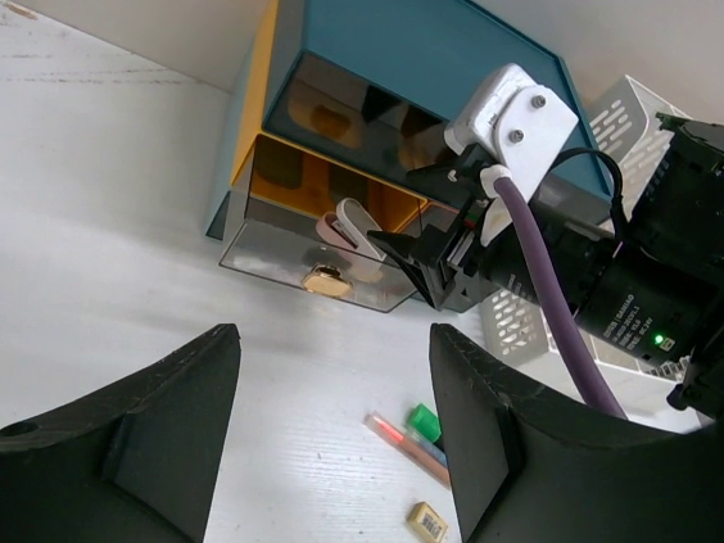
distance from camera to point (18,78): 47.2 centimeters
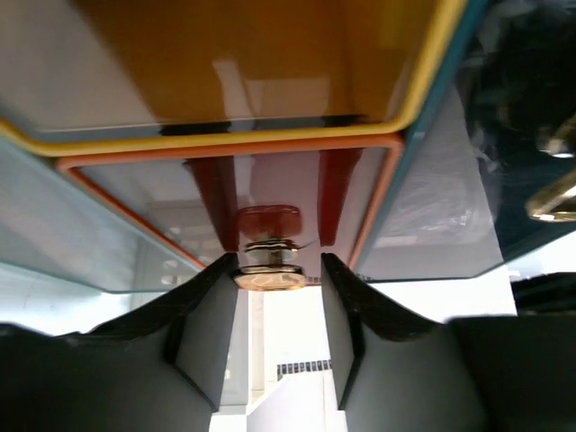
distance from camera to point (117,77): 5.5 centimeters
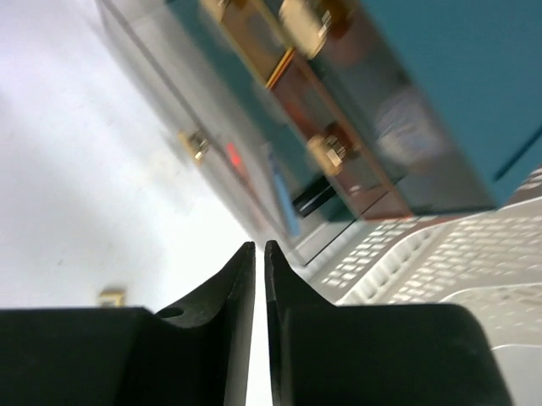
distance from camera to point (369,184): 28.9 centimeters
